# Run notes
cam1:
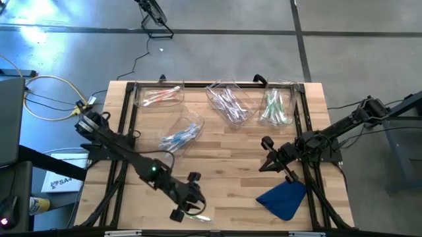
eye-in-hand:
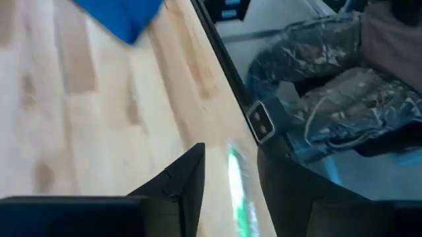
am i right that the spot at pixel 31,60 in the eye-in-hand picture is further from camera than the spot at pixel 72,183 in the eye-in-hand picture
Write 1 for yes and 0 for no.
1
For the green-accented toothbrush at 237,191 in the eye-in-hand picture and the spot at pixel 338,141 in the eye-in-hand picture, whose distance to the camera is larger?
The spot at pixel 338,141 in the eye-in-hand picture.
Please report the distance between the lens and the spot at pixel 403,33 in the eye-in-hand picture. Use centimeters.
Approx. 56.6 cm.
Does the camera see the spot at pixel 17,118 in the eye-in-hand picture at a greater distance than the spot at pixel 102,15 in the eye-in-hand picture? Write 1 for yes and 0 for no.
0
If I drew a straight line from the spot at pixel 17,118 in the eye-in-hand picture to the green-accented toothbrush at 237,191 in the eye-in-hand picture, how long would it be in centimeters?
Approx. 28.4 cm.
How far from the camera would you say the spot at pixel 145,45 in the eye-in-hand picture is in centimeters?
Approx. 34.2 cm.
